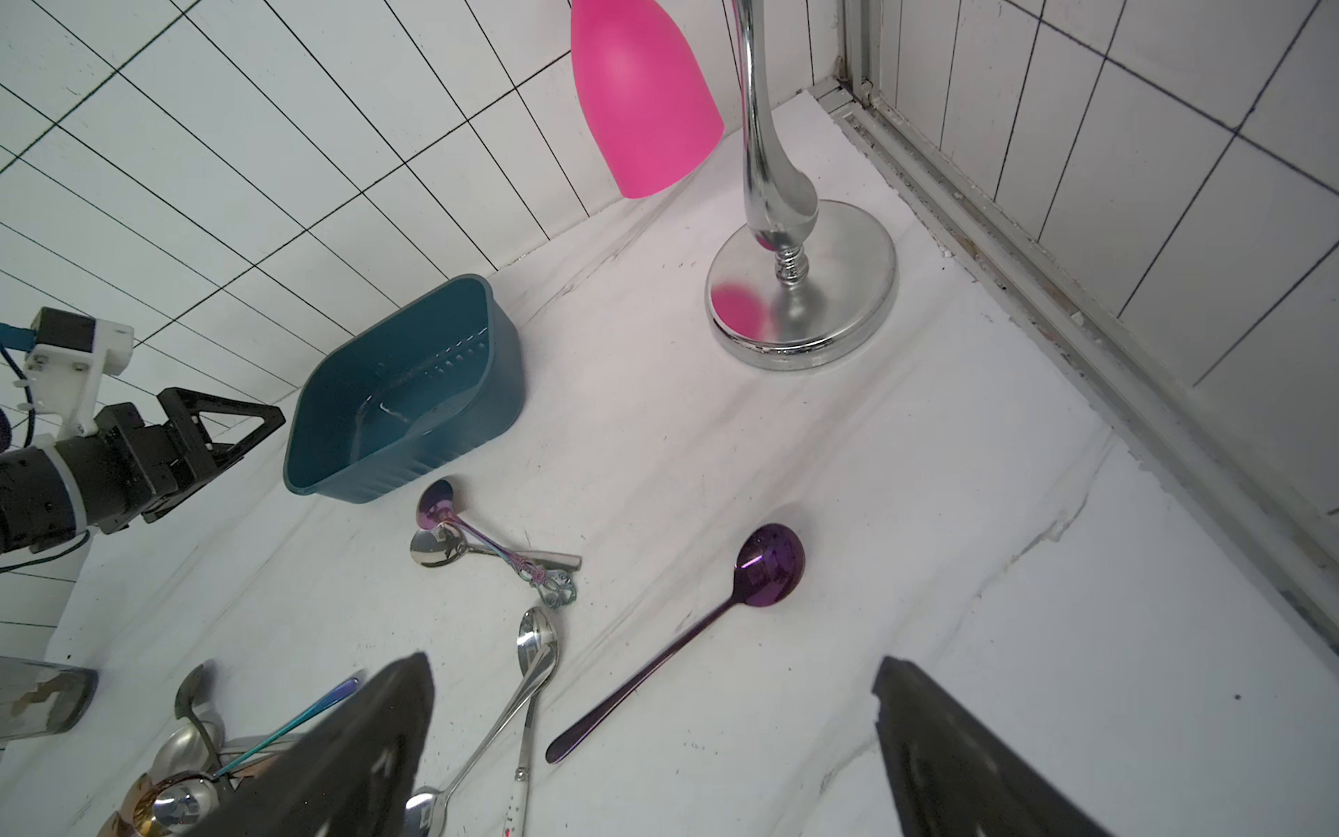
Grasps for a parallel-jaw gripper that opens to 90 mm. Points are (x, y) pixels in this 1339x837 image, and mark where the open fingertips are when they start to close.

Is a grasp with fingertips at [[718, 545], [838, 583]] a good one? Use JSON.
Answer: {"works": true}

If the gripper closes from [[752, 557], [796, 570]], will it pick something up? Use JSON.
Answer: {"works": false, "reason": "too_narrow"}

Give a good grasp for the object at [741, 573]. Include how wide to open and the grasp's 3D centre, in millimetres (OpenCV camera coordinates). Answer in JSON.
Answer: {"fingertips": [[738, 526], [815, 609]], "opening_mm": 66, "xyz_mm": [78, 85, 293]}

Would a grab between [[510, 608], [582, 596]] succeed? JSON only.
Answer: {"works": false, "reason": "slips"}

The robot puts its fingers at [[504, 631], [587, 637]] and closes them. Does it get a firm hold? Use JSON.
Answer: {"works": true}

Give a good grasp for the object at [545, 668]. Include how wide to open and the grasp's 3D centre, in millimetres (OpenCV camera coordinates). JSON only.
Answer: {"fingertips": [[510, 649], [574, 646]], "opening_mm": 53, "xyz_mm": [-78, 152, 334]}

